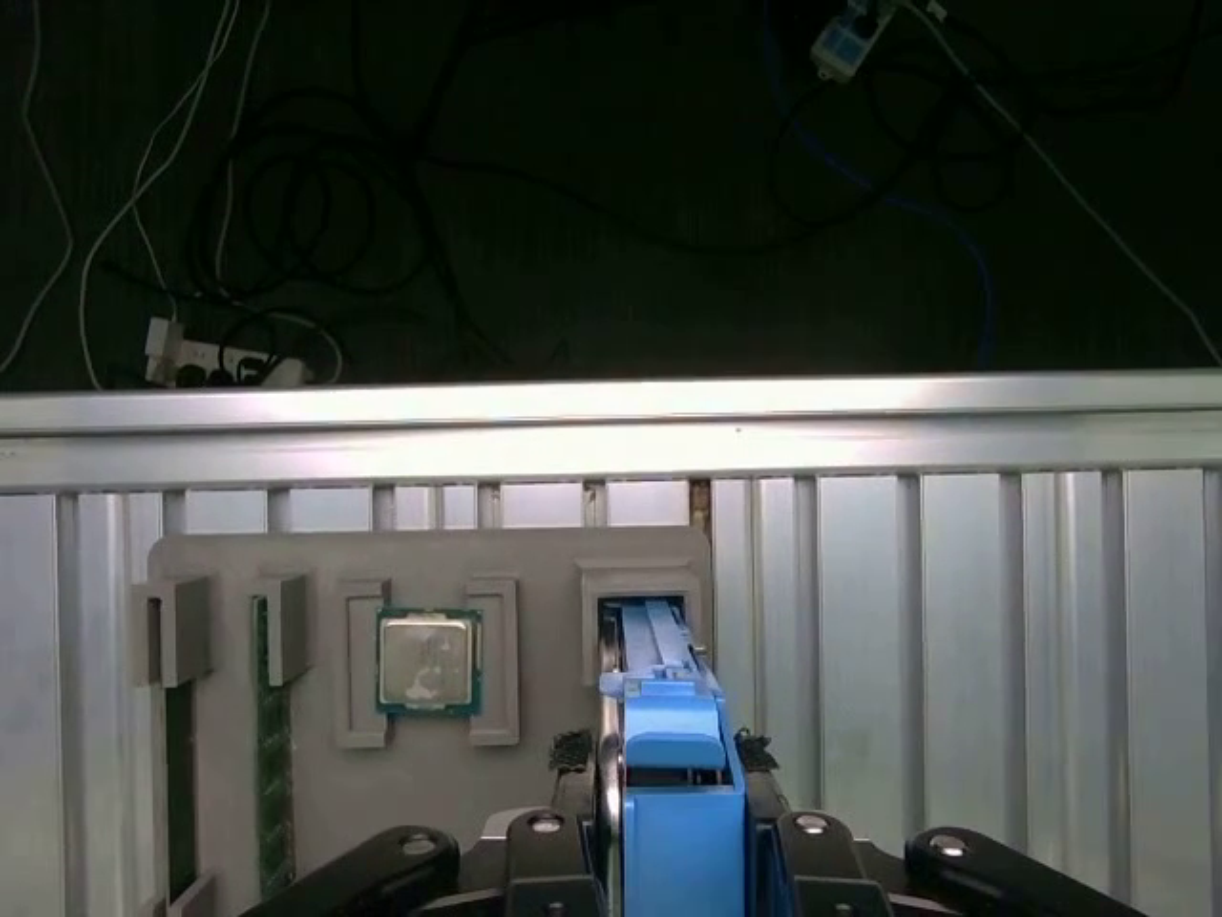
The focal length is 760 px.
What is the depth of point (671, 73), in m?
1.076
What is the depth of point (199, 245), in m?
1.096
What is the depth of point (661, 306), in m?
1.089
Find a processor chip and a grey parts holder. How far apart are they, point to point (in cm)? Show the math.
Processor chip: pixel (426, 648), depth ≈ 26.1 cm
Grey parts holder: pixel (371, 772), depth ≈ 27.3 cm
Offset across the image ≈ 5.4 cm
Depth offset = 27.3 - 26.1 = 1.2 cm
Total distance = sqrt(offset across the image^2 + depth offset^2) = sqrt(5.4^2 + 1.2^2) = 5.5 cm
